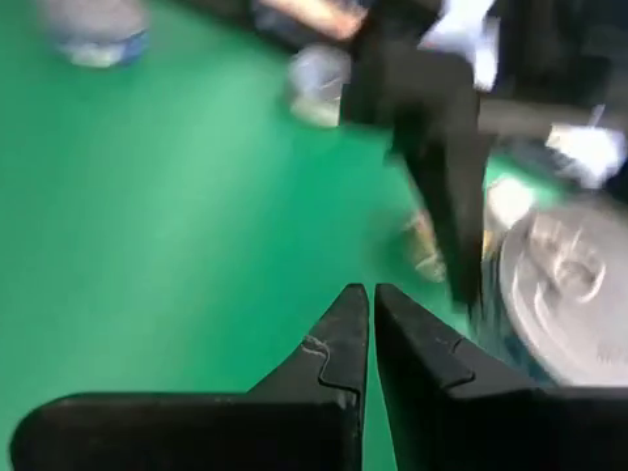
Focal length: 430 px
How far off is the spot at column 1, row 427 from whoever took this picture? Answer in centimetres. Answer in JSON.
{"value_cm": 22.7}

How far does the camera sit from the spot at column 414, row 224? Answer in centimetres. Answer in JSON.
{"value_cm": 40.9}

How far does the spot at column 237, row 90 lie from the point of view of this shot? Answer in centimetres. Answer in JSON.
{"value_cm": 44.4}

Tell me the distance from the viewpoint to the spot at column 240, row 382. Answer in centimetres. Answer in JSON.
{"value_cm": 28.5}

